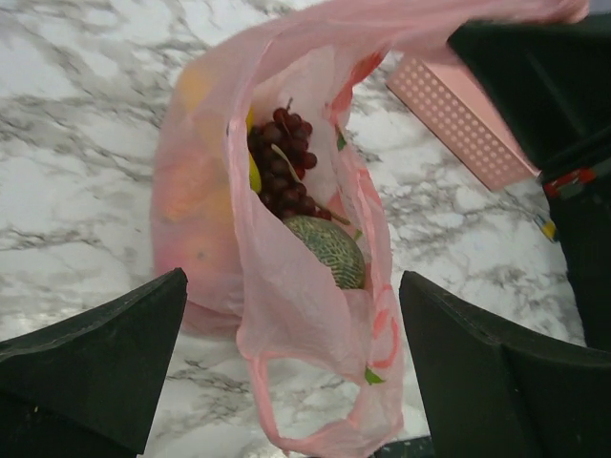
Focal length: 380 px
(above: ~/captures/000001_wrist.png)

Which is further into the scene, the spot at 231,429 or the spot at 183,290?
spot at 231,429
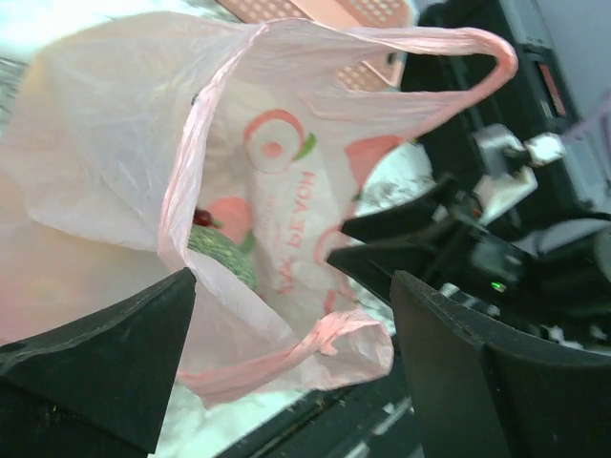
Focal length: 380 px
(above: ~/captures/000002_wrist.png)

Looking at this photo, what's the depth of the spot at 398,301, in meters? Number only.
0.144
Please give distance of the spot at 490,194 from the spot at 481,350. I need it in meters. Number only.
0.259
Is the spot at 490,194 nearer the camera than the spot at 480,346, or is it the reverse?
spot at 480,346
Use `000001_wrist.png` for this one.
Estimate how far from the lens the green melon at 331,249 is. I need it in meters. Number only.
0.344
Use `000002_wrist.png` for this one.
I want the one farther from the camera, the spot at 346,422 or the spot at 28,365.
spot at 346,422
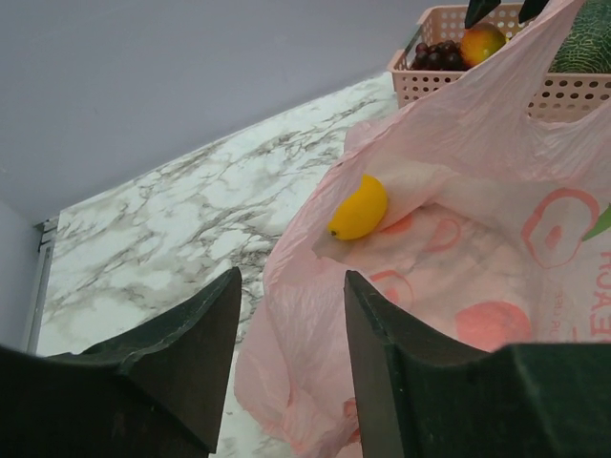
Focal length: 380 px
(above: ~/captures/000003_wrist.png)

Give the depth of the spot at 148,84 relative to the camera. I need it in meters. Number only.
0.586
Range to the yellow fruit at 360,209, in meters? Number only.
0.410
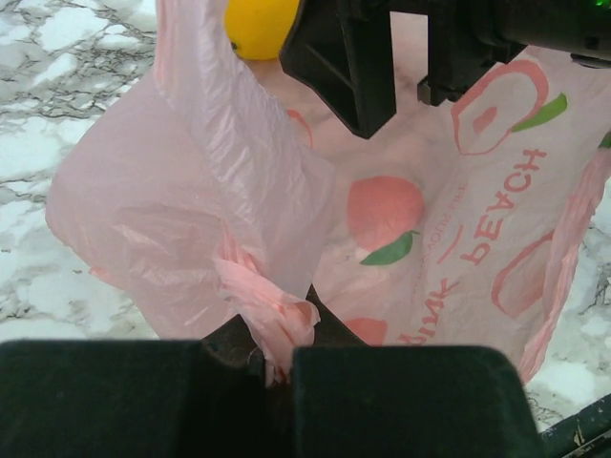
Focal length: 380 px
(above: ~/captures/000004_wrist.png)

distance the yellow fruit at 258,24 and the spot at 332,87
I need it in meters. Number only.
0.151
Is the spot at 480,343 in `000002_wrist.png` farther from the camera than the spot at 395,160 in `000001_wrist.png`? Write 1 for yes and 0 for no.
0
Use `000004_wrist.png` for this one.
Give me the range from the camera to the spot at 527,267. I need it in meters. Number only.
0.212
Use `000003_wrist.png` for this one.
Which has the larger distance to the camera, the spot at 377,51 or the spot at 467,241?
spot at 377,51
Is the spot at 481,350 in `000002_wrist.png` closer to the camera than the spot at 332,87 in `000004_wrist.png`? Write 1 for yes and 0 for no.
1
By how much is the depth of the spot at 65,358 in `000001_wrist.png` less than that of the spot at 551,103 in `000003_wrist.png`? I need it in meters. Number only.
0.384
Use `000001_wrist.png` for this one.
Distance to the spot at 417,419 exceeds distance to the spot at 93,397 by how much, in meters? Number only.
0.367
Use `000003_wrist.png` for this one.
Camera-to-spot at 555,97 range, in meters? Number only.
0.452
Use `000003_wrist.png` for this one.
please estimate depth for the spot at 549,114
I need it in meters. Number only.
0.472
